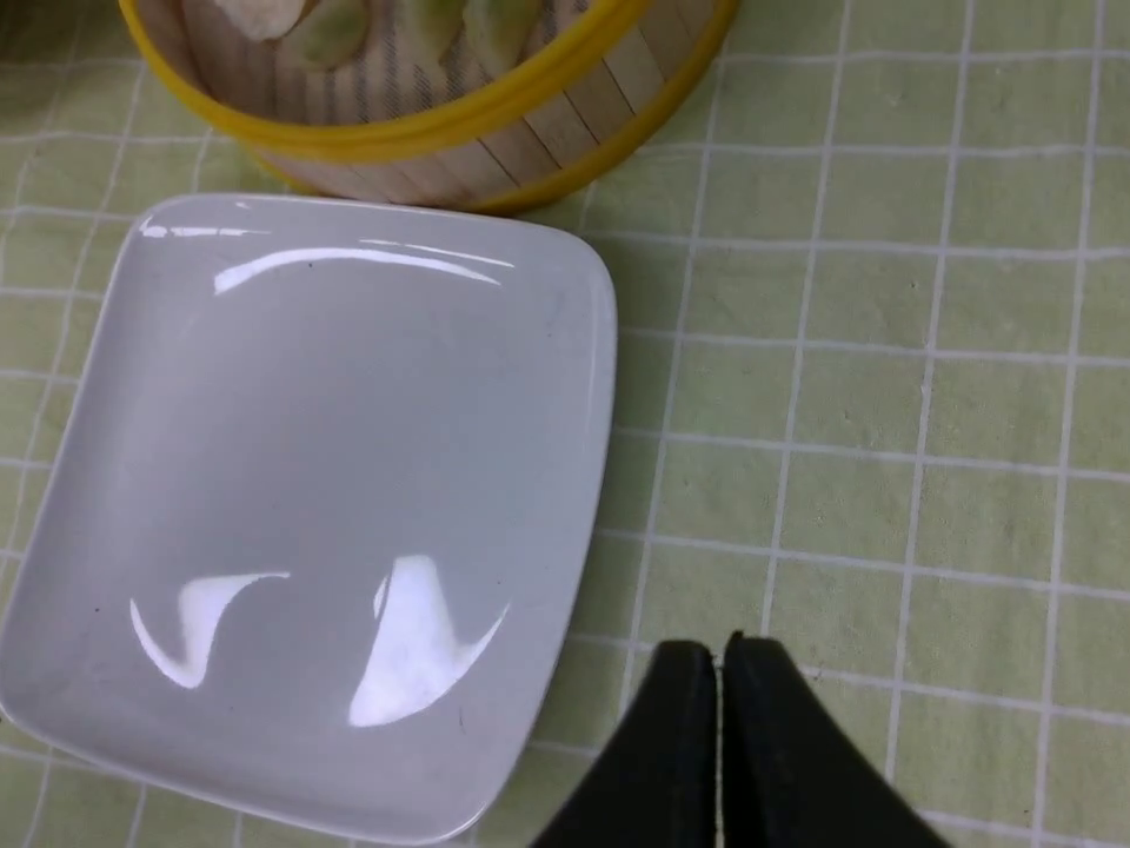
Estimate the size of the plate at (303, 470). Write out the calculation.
Real span ~ 24.0 cm
Edge pixels: (228, 806), (414, 210)
Span in pixels = sqrt((414 - 228)**2 + (806 - 210)**2) = 624 px
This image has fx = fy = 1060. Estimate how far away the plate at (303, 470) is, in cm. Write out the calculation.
Distance from the camera = focal length * real span / span in pixels = 1060 * 24.0 / 624 = 40.8 cm
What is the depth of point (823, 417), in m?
0.39
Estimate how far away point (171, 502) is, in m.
0.45
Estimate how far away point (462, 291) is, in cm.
43.1
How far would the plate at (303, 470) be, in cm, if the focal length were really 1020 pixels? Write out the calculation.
Distance from the camera = focal length * real span / span in pixels = 1020 * 24.0 / 624 = 39.2 cm
